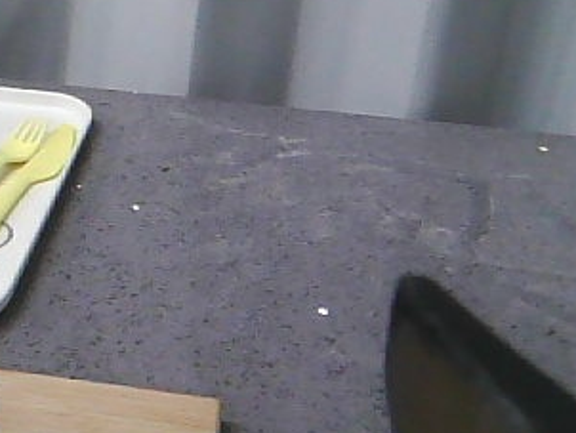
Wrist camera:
Let me know whether pixel (405, 184) is farther from the camera than 92cm. True or false?

False.

Which is further into the scene, pixel (309, 27) or pixel (10, 264)?

Probably pixel (309, 27).

How much greater is the camera distance to pixel (298, 309) than to pixel (475, 399)?

It's 41.5cm deeper.

i need the depth for pixel (399, 119)

It's 73.8cm away.

Depth estimate for pixel (420, 325), please.

Maybe 10.4cm.

Estimate the true distance between pixel (298, 309) and pixel (309, 27).

approx 30.2cm

Between pixel (475, 399) and pixel (399, 119), what's the distance?

Somewhere around 65.8cm.

